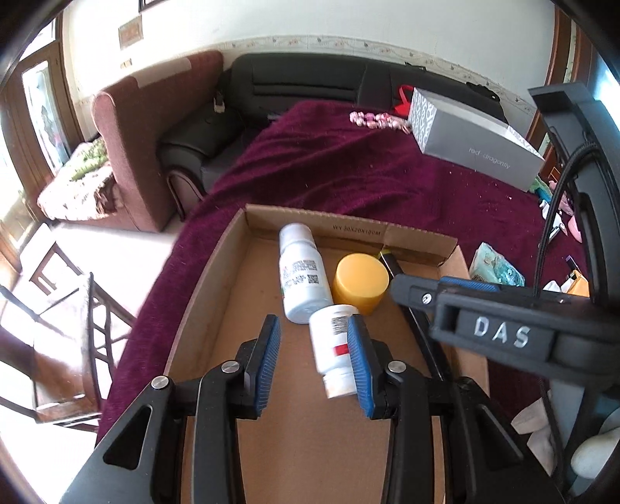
From this vantage point, how far off is the yellow jar at pixel 360,282? Report lengths in mm. Roughly is fine. Digits only. 162
If you measured straight from the yellow jar at pixel 360,282 to the shallow cardboard box at pixel 217,271 with a ruler, what would you get? Report lengths in mm. Roughly is fine. Digits only. 103
Can you measure the surface at 145,172 to the surface at 335,239? Report lengths in mm. Roughly is fine. Digits only. 1158
